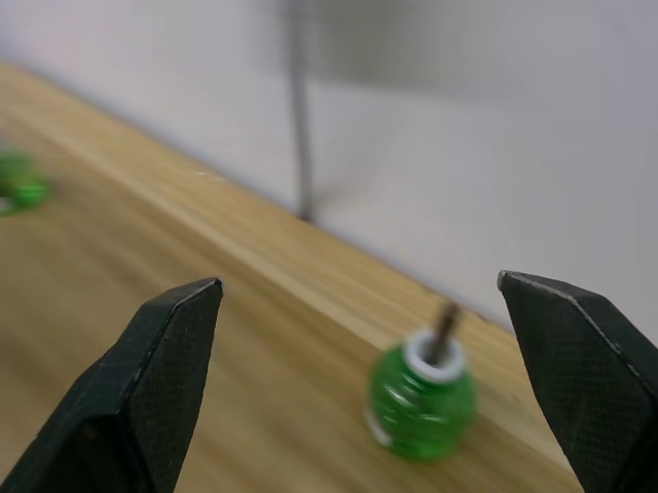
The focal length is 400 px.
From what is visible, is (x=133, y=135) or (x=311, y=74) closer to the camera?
(x=311, y=74)

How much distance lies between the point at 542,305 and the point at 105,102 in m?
0.50

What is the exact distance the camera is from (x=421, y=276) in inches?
10.58

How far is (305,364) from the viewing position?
204mm

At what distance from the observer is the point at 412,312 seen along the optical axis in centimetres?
23.8

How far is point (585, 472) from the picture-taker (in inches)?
2.65

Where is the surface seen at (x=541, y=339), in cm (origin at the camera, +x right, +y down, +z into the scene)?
(4.4, 1.9, 8.3)

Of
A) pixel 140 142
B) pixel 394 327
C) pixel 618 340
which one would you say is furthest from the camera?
pixel 140 142

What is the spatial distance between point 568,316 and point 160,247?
0.829 feet

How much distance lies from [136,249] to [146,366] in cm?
22.8

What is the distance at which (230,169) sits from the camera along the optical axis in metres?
0.35

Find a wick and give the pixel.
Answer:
(443, 334)

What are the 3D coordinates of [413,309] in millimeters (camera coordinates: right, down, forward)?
(49, 38, 240)

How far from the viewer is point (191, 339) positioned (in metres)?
0.08

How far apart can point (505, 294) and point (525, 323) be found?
12 millimetres

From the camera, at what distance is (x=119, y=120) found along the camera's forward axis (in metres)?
0.41

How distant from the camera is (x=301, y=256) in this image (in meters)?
0.27

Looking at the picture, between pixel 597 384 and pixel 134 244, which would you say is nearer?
pixel 597 384
